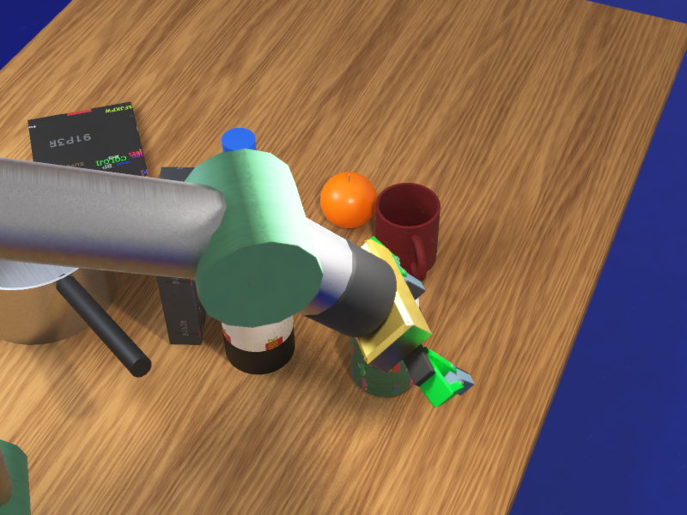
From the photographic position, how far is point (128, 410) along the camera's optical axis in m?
1.157

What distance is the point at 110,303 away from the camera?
1.252m

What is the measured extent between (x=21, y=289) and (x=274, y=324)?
26.3cm

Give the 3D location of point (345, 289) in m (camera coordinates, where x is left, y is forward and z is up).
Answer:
(-0.001, 0.759, -0.022)

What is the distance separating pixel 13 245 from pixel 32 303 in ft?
1.741

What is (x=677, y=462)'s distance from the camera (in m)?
2.092

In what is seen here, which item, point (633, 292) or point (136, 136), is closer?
point (136, 136)

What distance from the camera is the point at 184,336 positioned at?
47.38 inches

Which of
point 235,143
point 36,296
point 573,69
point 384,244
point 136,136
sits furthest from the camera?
point 573,69

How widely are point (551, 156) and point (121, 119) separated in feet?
1.825

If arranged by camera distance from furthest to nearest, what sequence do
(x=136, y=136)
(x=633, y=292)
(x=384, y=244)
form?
(x=633, y=292)
(x=136, y=136)
(x=384, y=244)

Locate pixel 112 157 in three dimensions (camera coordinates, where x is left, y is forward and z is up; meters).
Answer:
(0.291, 1.397, 0.126)

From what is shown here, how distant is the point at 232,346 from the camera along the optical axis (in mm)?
1166

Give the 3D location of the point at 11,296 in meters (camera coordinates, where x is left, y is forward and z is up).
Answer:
(0.344, 1.152, -0.040)

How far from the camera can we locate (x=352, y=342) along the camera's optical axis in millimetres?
1131

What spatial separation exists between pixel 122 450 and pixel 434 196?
43.7 centimetres

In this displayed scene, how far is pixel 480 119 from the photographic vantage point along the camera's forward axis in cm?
146.2

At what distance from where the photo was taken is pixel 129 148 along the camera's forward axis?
1407mm

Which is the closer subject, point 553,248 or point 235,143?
point 235,143

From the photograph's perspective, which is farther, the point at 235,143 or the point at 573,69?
the point at 573,69

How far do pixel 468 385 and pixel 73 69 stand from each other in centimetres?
91.8

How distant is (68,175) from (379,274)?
23.0 centimetres

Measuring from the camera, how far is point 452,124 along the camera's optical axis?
1.457m
